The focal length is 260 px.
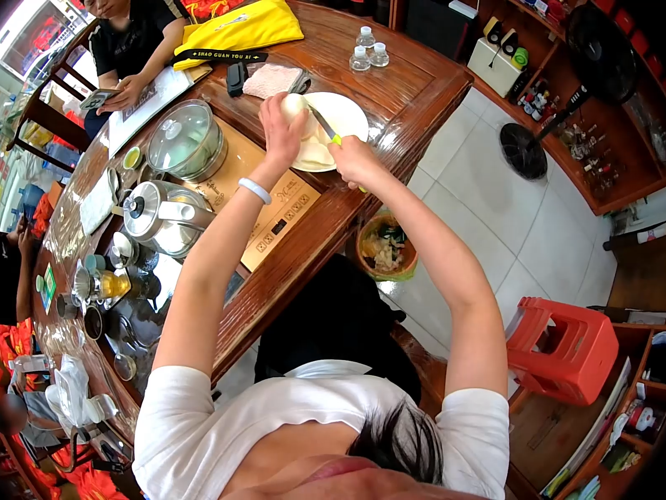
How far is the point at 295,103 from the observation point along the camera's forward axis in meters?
0.359

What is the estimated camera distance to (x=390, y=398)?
23.7 centimetres

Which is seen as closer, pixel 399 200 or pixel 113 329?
pixel 399 200

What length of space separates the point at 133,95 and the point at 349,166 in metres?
0.632

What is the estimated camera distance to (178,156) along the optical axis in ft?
1.430

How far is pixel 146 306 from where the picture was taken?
46.2 cm

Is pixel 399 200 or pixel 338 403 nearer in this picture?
pixel 338 403

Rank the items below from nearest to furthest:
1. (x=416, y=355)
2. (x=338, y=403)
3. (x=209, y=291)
(x=338, y=403), (x=209, y=291), (x=416, y=355)

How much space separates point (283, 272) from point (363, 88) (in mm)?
408

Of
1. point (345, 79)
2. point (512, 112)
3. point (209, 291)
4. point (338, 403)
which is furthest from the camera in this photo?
point (512, 112)

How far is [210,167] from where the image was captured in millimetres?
480

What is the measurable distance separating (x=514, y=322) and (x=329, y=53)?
1321mm

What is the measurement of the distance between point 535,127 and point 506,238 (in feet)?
2.347

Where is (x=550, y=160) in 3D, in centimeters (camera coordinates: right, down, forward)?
(126.7, -50.6, 100.2)

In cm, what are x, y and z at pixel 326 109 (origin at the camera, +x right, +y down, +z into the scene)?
(-0.9, -26.6, 43.1)

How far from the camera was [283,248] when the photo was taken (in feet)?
1.414

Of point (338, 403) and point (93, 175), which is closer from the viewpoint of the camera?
point (338, 403)

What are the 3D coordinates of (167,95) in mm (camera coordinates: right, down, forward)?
(-424, -408, 470)

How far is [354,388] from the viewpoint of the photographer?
258 millimetres

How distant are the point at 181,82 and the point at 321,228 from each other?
55.3 centimetres

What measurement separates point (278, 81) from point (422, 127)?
314 millimetres

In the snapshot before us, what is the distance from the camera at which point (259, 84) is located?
17.62 inches

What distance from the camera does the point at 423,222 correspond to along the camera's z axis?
301 mm
